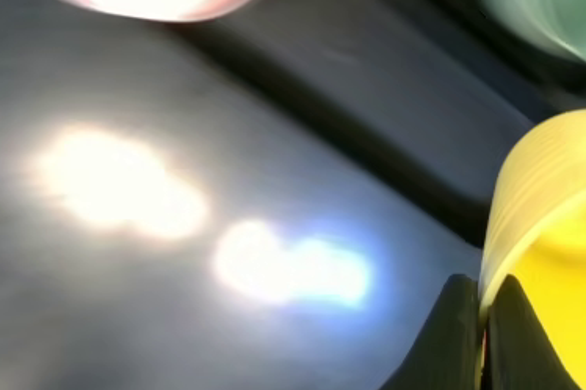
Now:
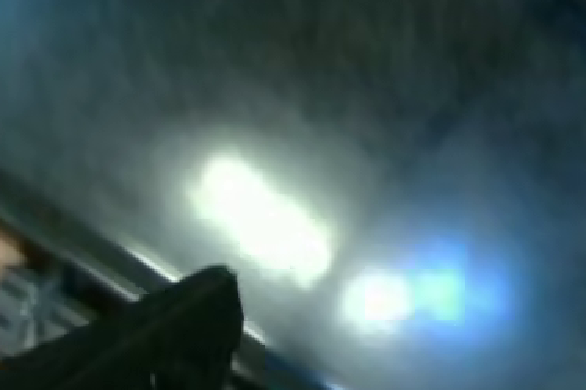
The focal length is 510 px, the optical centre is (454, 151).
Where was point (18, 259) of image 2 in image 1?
out of view
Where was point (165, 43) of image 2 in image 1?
out of view
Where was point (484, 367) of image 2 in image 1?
out of view
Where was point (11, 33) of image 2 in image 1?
out of view
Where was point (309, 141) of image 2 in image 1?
out of view
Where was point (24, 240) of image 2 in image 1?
out of view
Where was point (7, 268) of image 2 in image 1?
out of view
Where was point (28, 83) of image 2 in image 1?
out of view
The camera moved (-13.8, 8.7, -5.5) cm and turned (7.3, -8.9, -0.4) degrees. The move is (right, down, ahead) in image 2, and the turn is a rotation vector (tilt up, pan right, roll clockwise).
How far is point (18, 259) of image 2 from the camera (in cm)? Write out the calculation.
Match in image 1: out of view, so can't triangulate
Estimated depth ≈ 29.8 cm
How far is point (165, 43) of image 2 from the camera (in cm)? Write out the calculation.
Match in image 1: out of view, so can't triangulate
Estimated depth ≈ 31.0 cm
